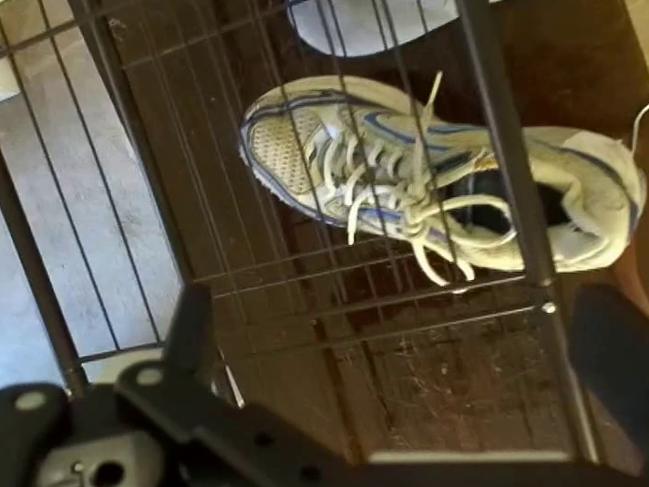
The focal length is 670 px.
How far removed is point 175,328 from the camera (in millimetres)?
133

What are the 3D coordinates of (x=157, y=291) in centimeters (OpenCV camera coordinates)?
(-42.0, 12.0, 165.2)

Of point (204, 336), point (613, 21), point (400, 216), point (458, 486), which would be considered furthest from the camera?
point (613, 21)

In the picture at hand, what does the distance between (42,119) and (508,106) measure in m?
1.535

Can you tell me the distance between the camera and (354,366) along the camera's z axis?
2.350ft

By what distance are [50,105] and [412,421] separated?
1.268 meters

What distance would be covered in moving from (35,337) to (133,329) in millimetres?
311

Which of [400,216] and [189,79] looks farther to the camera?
[189,79]

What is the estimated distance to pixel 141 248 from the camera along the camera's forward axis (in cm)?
162.9

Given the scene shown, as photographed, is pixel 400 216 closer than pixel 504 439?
Yes

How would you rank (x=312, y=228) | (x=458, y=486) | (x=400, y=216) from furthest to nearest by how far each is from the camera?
1. (x=312, y=228)
2. (x=400, y=216)
3. (x=458, y=486)

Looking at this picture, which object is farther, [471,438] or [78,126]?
[78,126]

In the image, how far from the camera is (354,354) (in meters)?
0.714

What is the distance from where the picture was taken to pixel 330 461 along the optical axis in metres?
0.088

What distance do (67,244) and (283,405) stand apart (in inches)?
44.61

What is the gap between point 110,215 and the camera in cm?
162.7

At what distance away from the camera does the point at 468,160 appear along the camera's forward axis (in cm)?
39.9

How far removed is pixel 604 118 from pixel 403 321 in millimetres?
264

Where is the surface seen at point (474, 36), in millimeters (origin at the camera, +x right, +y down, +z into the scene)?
(65, -91, 297)

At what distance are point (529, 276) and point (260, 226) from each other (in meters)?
0.404

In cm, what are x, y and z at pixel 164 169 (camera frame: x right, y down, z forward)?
(-17.2, -8.0, 70.4)

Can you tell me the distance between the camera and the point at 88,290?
1.706 metres

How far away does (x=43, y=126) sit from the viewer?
5.259 ft
